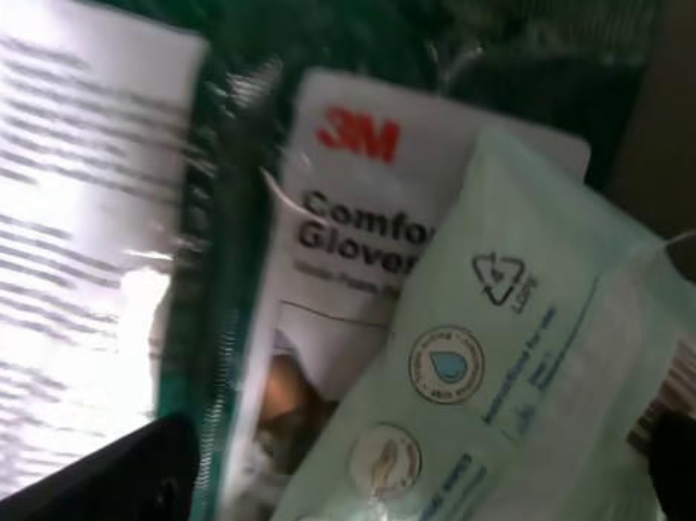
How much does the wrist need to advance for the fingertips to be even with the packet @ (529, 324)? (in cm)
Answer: 0.7 cm
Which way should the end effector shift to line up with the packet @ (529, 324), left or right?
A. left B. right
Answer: B
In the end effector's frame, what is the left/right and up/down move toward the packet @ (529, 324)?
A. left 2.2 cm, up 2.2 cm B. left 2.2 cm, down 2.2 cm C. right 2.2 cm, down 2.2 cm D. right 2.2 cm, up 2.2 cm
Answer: D
